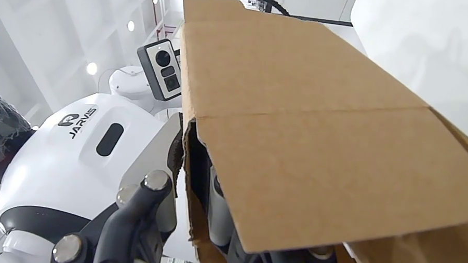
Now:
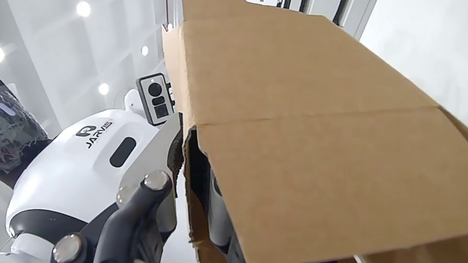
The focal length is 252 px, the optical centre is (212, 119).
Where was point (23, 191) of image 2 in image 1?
[10, 186]
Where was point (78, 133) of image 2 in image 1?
[60, 122]
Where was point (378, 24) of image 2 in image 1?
out of view
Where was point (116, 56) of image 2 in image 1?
[101, 33]
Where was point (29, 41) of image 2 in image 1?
[8, 23]
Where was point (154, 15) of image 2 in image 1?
out of view
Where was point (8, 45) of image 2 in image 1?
out of view
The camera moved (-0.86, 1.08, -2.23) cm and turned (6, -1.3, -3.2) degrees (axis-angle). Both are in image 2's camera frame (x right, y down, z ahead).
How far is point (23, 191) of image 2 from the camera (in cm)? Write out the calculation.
Match in image 1: (10, 186)
Lens distortion: too large to triangulate
Depth by eye ≈ 40.3 cm
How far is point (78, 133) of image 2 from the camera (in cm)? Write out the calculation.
Match in image 1: (60, 122)
Lens distortion: small
With the camera's turn undone = (60, 122) rotated by (-6, 1.3, 3.2) degrees = (66, 140)
Disparity in x = 66 - 78 = -12 px
Pixels from centre = 66 - 212 = -146 px
Depth = (focal length · move right - pixels from centre · move ahead) / disparity = (252 · (-0.86) - (-146) · (-2.23)) / (-12) = (-216.72 - 325.58) / (-12) = -542.3 / (-12) = 45.2 cm
